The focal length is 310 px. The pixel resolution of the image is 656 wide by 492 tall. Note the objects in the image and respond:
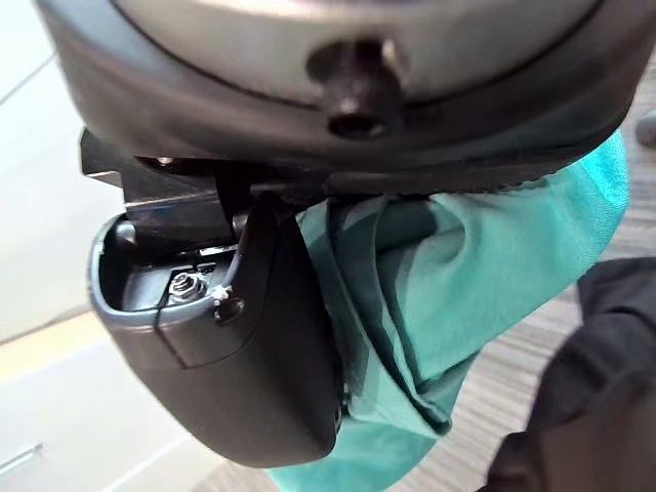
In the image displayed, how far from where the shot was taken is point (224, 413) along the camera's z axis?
0.240 ft

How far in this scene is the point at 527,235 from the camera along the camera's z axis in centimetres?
8.6

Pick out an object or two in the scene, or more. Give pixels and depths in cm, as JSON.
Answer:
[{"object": "teal cloth", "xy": [461, 277], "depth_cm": 8.9}]

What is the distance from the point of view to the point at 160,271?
6.9 cm

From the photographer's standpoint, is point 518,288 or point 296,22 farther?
point 518,288

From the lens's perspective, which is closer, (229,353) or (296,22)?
(296,22)

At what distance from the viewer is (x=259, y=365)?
65 millimetres

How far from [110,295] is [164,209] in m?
0.021

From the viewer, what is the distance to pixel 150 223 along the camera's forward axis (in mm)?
68

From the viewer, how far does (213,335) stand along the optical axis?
2.32 inches

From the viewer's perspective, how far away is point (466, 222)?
0.085 metres

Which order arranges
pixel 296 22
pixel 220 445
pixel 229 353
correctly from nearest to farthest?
pixel 296 22 → pixel 229 353 → pixel 220 445

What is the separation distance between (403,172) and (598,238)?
67 mm

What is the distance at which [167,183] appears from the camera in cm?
6.4

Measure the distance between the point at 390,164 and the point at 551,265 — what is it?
6.4cm

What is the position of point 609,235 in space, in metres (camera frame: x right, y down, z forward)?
(0.080, -0.004, 0.090)

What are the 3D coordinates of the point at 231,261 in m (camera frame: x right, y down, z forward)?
(-0.023, 0.002, 0.068)

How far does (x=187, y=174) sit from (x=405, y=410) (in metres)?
0.092
